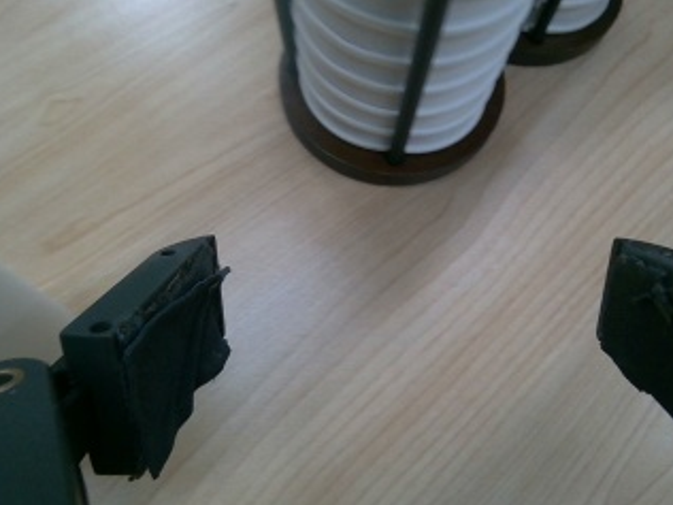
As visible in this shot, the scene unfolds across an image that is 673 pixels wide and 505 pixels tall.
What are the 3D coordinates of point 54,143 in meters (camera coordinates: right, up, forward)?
(-0.127, 0.049, 0.216)

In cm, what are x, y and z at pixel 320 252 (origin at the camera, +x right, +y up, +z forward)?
(-0.6, 0.0, 19.9)

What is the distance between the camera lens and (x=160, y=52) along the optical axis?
0.234 meters

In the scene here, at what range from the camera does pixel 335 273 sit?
0.196m

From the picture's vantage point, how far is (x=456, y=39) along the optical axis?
0.457 feet

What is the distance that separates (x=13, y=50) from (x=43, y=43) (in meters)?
0.014

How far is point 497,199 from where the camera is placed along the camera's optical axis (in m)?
0.208

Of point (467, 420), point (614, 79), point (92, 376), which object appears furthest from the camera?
point (614, 79)

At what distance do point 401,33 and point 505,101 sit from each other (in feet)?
0.363

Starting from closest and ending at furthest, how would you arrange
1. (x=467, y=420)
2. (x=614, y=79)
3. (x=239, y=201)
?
(x=467, y=420)
(x=239, y=201)
(x=614, y=79)

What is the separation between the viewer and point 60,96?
22.5cm

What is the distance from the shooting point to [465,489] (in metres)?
0.169

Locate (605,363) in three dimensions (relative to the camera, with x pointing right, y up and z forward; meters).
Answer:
(0.111, -0.046, 0.184)

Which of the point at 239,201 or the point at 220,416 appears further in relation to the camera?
the point at 239,201

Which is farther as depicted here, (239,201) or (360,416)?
(239,201)

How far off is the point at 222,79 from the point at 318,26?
90 millimetres

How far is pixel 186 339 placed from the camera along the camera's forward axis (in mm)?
82

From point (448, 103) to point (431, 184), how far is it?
4.7 cm

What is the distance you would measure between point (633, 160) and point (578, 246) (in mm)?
57

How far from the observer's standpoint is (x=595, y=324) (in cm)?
18.9

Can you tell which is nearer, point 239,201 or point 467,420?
point 467,420

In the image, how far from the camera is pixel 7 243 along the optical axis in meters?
0.200

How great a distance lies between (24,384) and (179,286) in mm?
26
